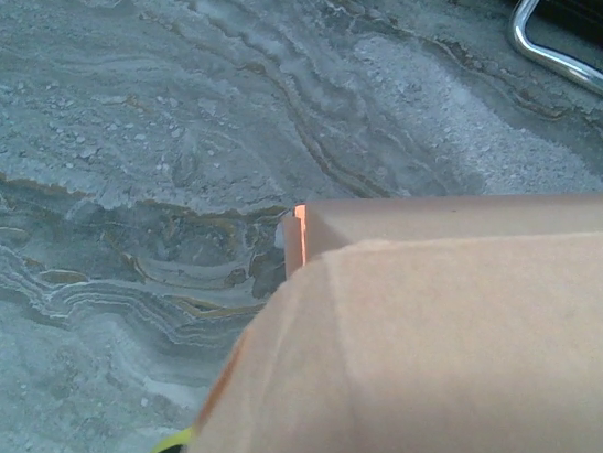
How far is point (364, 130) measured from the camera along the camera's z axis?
21.9 centimetres

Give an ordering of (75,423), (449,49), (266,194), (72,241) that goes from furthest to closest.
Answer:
(449,49)
(266,194)
(72,241)
(75,423)

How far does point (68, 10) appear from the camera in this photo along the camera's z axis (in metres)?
0.22

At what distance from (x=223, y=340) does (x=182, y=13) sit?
17.0 centimetres

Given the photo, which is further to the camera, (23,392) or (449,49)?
(449,49)

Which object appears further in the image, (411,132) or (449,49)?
(449,49)

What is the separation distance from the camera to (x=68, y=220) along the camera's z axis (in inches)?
7.01

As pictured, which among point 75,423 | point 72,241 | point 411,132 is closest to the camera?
point 75,423

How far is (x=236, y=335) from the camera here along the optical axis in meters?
0.17

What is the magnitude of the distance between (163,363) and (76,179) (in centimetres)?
8.6

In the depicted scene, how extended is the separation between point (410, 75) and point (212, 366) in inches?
7.17

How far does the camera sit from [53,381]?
15.5 centimetres

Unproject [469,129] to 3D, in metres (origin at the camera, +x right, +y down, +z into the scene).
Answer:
(0.091, -0.052, 0.231)

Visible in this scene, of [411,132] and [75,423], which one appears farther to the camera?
[411,132]

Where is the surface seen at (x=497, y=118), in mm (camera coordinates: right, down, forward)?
(109, -60, 237)

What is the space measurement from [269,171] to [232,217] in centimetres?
2.9

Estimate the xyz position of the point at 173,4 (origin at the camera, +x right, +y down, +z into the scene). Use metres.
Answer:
(-0.067, -0.116, 0.231)

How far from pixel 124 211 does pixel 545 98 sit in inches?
9.37

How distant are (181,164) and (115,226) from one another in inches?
1.54

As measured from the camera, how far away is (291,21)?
0.24m

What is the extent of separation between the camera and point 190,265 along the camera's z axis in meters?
0.18

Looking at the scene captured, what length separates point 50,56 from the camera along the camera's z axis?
207 mm

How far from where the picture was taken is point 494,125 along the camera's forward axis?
0.23m
